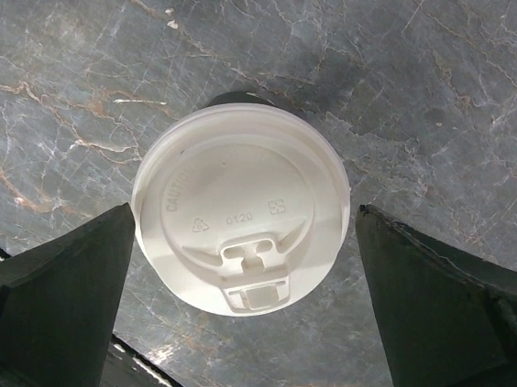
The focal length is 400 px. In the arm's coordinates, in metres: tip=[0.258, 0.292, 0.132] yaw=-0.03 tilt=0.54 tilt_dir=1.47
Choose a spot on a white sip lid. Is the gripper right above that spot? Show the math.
White sip lid: at (240, 195)
Where the gripper would land: (243, 206)
Offset right in the image ≈ -0.001 m
Offset up in the image ≈ 0.005 m
Image right, in the arm's axes = (cos(yaw), sin(yaw)) = (cos(-0.03), sin(-0.03)) = (1.000, -0.030)
Image up, in the arm's axes = (-sin(yaw), cos(yaw)) = (0.030, 1.000)
Move = offset right · image right + offset up · image up = -0.001 · (1.000, -0.030) + 0.005 · (0.030, 1.000) = (-0.001, 0.005) m
Goal = tip + move = (0.258, 0.292) + (-0.001, 0.005) = (0.257, 0.297) m
Distance to move = √((-0.001)² + 0.005²) = 0.005 m
Lined up (within 0.02 m)? 0.005 < 0.02, so yes
